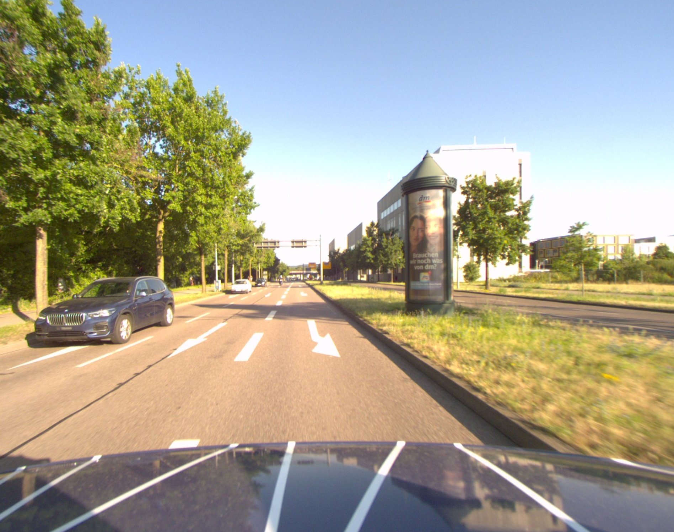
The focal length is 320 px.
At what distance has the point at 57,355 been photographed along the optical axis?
693 centimetres

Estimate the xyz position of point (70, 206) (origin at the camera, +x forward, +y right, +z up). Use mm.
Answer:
(9497, -8719, 1958)

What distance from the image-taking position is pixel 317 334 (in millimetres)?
9193

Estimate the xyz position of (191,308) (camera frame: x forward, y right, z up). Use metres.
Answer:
(17.84, -8.61, -2.49)

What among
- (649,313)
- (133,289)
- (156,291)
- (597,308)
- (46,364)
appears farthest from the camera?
(597,308)

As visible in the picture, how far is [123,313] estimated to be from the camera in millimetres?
7456

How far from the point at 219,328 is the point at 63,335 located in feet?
14.5

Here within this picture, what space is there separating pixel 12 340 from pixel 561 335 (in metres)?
14.2

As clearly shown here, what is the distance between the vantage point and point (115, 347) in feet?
23.8

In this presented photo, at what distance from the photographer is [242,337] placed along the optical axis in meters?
8.76

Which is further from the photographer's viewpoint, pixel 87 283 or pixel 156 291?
pixel 87 283

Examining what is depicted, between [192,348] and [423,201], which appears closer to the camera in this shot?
[192,348]

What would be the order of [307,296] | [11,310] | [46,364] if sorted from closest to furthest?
1. [46,364]
2. [11,310]
3. [307,296]

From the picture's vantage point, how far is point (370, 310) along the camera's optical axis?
12.9m

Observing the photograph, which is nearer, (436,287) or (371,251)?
(436,287)

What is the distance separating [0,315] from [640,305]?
30.2 m

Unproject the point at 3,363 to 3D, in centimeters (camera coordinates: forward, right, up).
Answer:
(621, -755, -219)

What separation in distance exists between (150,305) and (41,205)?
17.1 ft

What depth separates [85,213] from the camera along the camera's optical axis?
32.4ft

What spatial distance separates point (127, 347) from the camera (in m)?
7.57

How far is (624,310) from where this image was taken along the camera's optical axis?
17963 mm

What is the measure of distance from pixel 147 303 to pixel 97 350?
2015 millimetres

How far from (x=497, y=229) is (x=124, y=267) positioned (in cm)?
3099
